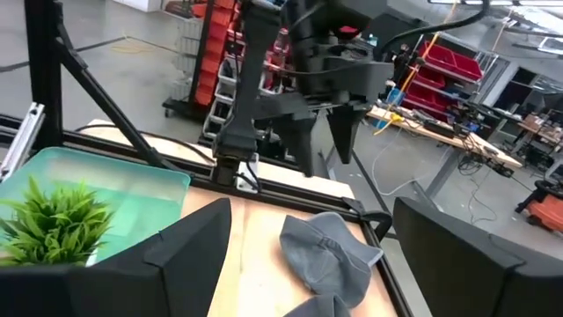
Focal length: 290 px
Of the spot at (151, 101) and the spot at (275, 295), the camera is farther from the spot at (151, 101).
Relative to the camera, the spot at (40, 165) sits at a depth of 0.478 m.
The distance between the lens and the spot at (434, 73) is 4.668 m.
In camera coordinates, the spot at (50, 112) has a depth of 0.541 m.
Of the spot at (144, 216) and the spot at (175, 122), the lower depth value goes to the spot at (144, 216).
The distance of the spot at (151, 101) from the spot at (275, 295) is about 2.802 m.
